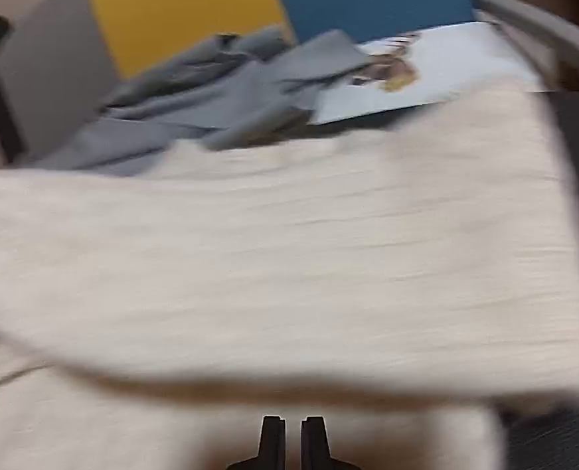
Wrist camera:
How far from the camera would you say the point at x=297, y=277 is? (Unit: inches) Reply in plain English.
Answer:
The point at x=297, y=277 lies at roughly 5.7 inches from the camera.
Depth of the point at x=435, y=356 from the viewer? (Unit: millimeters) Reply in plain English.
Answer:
From where the picture was taken, the point at x=435, y=356 is about 106 millimeters away.
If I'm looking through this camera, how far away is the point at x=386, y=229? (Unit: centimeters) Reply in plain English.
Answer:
In camera coordinates, the point at x=386, y=229 has a depth of 14.7 centimeters.
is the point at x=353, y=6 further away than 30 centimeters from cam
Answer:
Yes.
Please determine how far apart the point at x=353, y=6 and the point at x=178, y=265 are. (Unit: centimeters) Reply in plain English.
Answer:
The vector from the point at x=353, y=6 to the point at x=178, y=265 has a length of 74.3 centimeters.
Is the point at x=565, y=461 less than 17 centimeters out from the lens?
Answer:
Yes.
